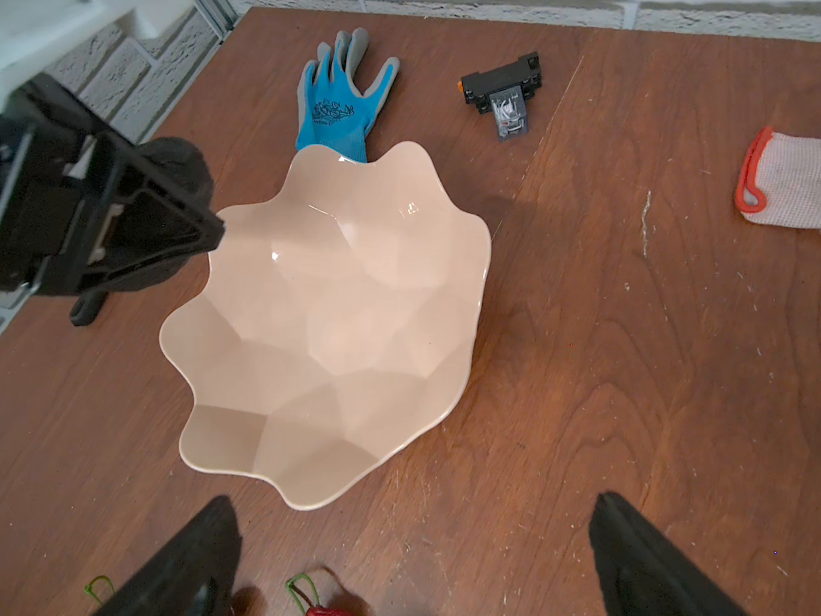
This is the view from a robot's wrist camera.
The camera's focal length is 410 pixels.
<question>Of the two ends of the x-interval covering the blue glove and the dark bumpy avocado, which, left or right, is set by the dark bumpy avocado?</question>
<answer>left</answer>
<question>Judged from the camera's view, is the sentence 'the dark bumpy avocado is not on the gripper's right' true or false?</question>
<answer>true</answer>
